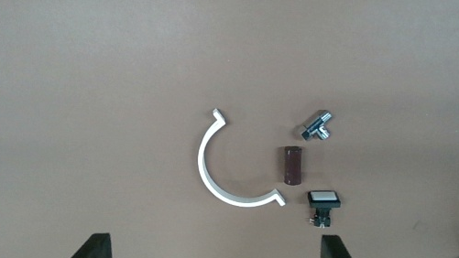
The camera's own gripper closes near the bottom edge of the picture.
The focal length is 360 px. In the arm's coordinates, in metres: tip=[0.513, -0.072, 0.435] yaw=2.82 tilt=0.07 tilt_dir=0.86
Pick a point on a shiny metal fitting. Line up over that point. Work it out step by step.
Shiny metal fitting: pixel (316, 124)
Going straight down, the gripper lands at: (239, 118)
Gap right in the image ≈ 0.127 m
Gap up in the image ≈ -0.010 m
Image right, in the arm's axes = (cos(yaw), sin(yaw)) = (cos(2.82), sin(2.82)) = (-0.949, 0.316)
Image up, in the arm's axes = (-sin(yaw), cos(yaw)) = (-0.316, -0.949)
Move = gap right * image right + gap up * image up = 0.127 * (-0.949, 0.316) + (-0.010) * (-0.316, -0.949) = (-0.117, 0.050) m
Goal = tip + move = (0.513, -0.072) + (-0.117, 0.050) = (0.396, -0.022) m
Distance to move = sqrt((-0.117)^2 + 0.050^2) = 0.127 m
Lined up already (within 0.02 m)? 0.127 >= 0.02, so no
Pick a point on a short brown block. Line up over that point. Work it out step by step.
Short brown block: pixel (291, 164)
Going straight down, the gripper lands at: (239, 118)
Gap right in the image ≈ 0.086 m
Gap up in the image ≈ -0.076 m
Image right, in the arm's axes = (cos(yaw), sin(yaw)) = (cos(2.82), sin(2.82)) = (-0.949, 0.316)
Image up, in the arm's axes = (-sin(yaw), cos(yaw)) = (-0.316, -0.949)
Move = gap right * image right + gap up * image up = 0.086 * (-0.949, 0.316) + (-0.076) * (-0.316, -0.949) = (-0.058, 0.099) m
Goal = tip + move = (0.513, -0.072) + (-0.058, 0.099) = (0.455, 0.027) m
Distance to move = sqrt((-0.058)^2 + 0.099^2) = 0.115 m
Lined up already (within 0.02 m)? 0.115 >= 0.02, so no
